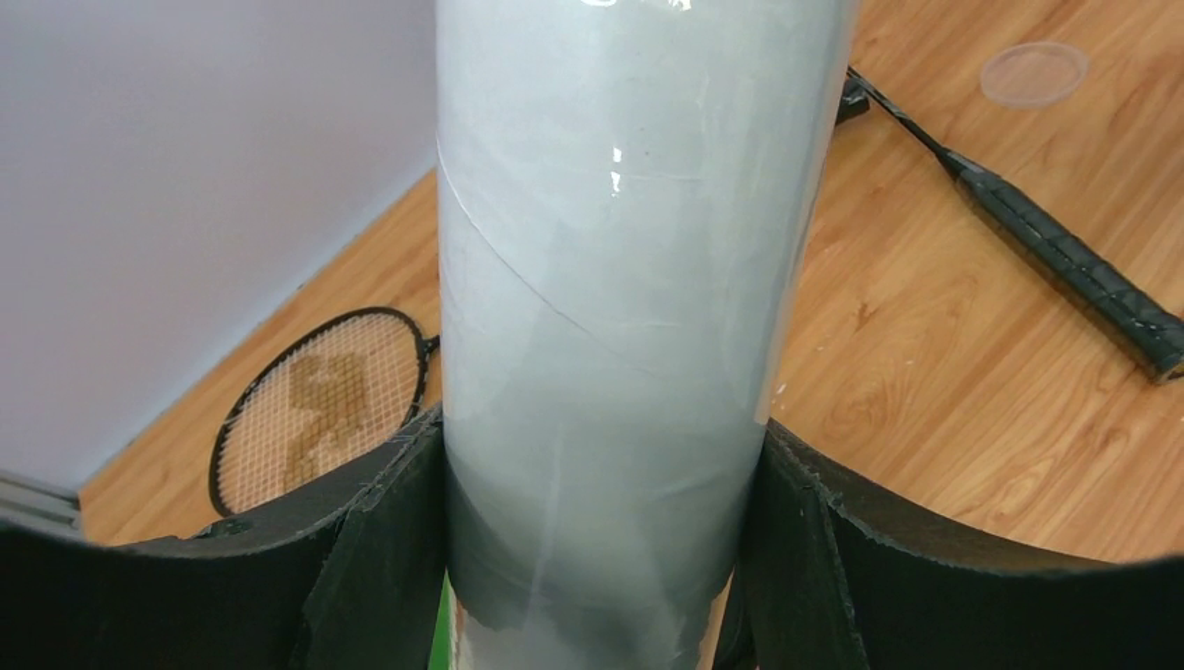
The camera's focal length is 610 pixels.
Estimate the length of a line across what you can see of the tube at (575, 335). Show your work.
Physical size ~ 5.6 cm
Endpoints: (443, 335), (783, 335)
Apparent size = 783 - 443 = 340 px
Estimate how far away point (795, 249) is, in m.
0.09
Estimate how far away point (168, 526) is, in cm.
54.4
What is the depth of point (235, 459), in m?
0.55
